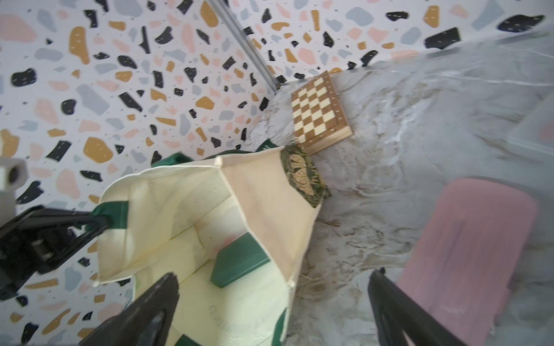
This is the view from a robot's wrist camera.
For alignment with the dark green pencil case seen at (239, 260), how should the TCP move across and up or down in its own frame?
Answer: 6.3 cm to the left, then 21.1 cm down.
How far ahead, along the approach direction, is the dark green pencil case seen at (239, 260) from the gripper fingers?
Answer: Approx. 19.1 cm.
